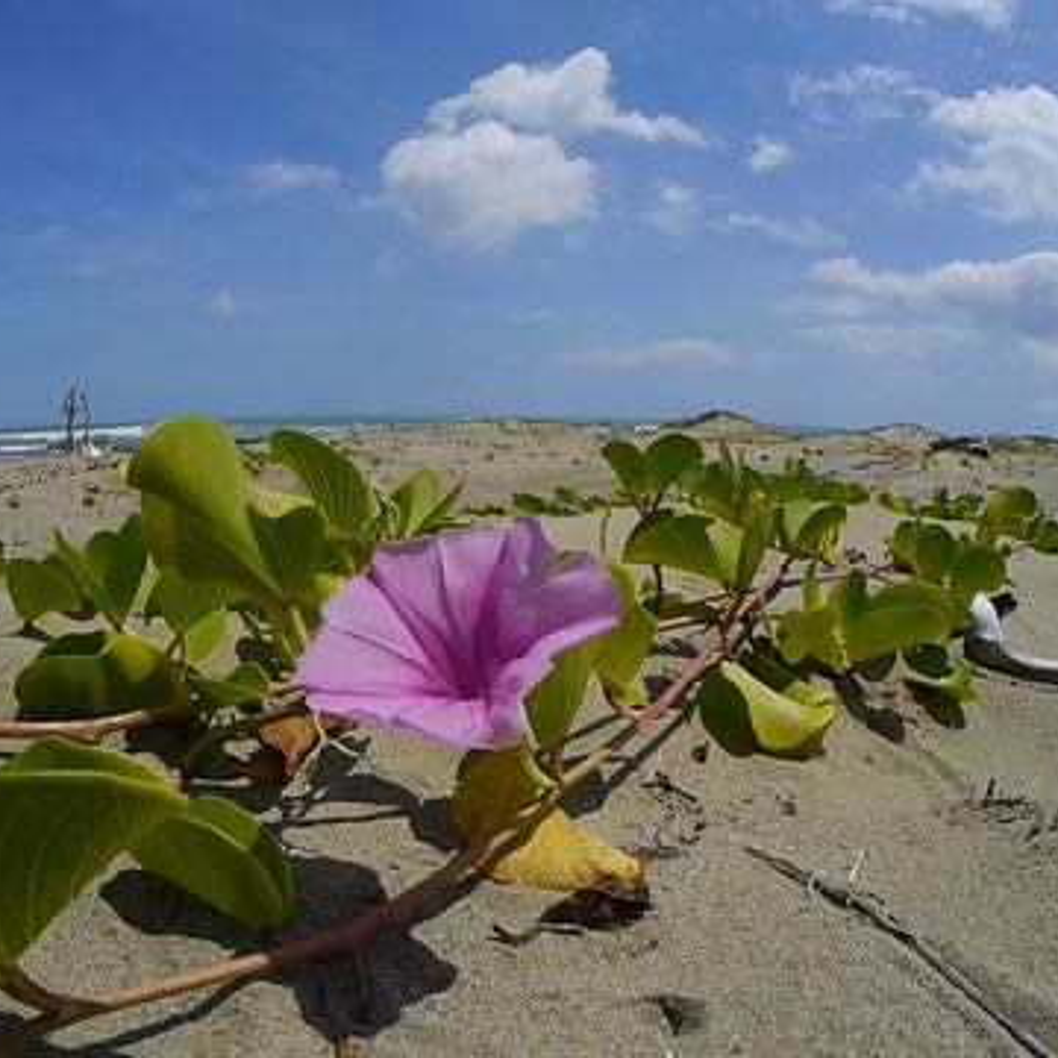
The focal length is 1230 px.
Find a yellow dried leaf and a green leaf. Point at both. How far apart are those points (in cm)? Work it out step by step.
Yellow dried leaf: at (545, 841), depth ≈ 27.8 cm
Green leaf: at (22, 844), depth ≈ 18.4 cm
Offset across the image ≈ 8.3 cm
Depth offset = 27.8 - 18.4 = 9.4 cm
Straight-line distance = sqrt(offset across the image^2 + depth offset^2) = sqrt(8.3^2 + 9.4^2) = 12.5 cm
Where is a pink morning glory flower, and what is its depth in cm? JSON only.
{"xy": [454, 633], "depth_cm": 23.3}
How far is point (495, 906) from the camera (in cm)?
26.8
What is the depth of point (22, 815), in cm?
18.0
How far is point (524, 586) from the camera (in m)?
0.23
